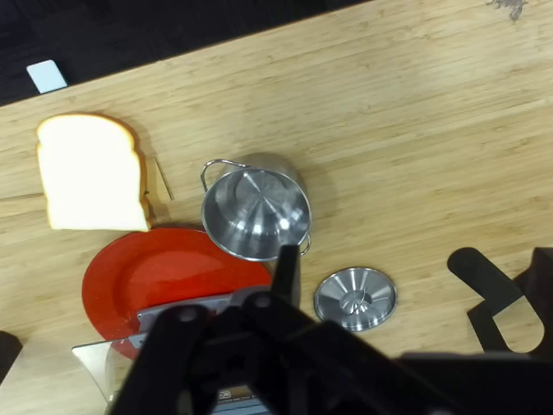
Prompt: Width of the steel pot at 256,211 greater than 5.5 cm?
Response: yep

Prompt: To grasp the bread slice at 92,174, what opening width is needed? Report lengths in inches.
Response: 4.3

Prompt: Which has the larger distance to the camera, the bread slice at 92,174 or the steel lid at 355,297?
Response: steel lid

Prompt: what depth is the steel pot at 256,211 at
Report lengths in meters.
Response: 0.528

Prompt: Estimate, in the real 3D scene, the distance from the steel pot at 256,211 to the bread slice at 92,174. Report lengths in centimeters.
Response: 18.5

